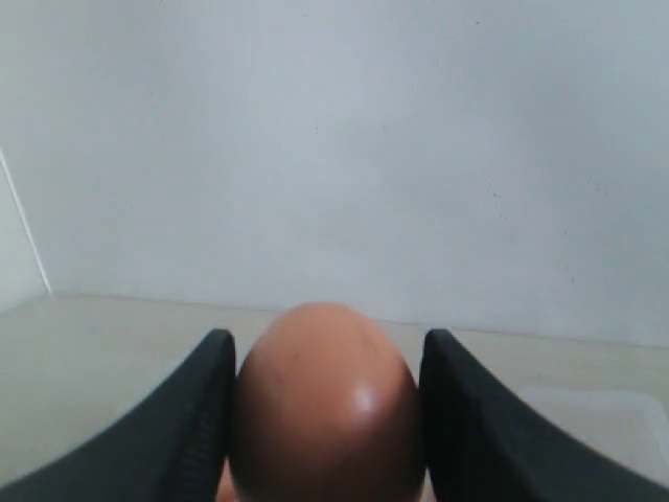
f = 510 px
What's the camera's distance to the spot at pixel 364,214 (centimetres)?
About 42.8 cm.
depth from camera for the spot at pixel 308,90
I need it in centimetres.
About 40.8 cm.
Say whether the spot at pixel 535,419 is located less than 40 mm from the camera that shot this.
No.
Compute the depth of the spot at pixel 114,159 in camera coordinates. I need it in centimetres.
About 54.9 cm.
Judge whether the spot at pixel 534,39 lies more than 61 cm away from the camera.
No.
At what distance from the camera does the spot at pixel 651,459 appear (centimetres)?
About 25.7 cm.
